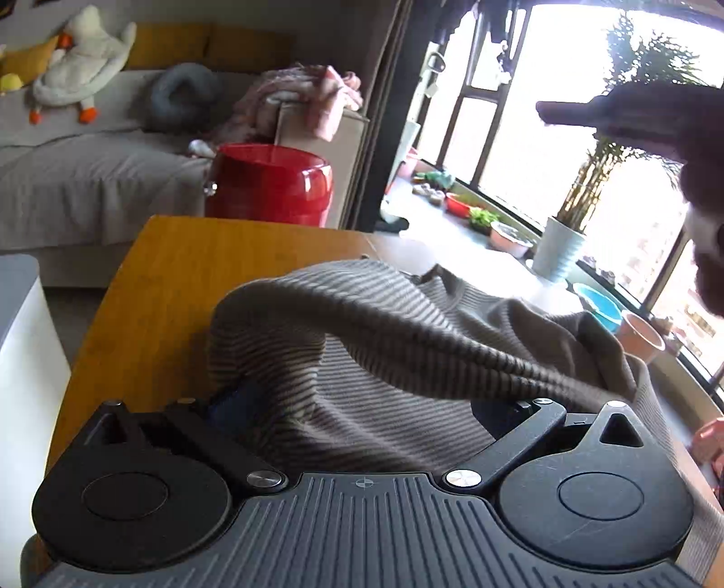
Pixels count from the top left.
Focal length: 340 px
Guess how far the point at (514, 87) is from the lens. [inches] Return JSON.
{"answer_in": 92.5}
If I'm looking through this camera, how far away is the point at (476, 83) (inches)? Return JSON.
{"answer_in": 109.1}
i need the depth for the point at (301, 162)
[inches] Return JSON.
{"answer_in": 23.4}
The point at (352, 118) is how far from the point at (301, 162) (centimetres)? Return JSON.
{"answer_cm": 32.1}
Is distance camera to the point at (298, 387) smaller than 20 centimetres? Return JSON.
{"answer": true}
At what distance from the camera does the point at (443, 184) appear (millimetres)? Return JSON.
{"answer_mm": 3089}
